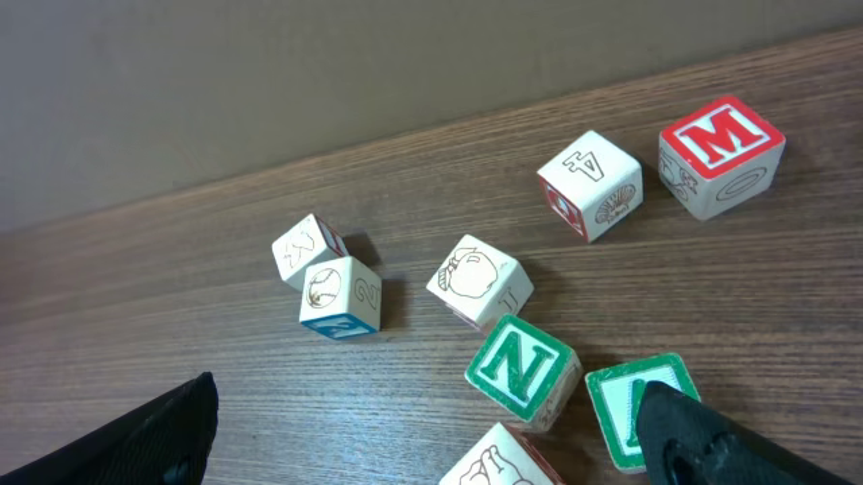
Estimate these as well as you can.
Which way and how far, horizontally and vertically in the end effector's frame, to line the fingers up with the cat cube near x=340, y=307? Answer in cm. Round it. Left 4 cm, down 4 cm.
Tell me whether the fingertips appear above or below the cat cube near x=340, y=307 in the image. Below.
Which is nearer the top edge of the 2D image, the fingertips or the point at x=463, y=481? The fingertips.
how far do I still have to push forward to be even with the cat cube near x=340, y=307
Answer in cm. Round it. 10 cm.
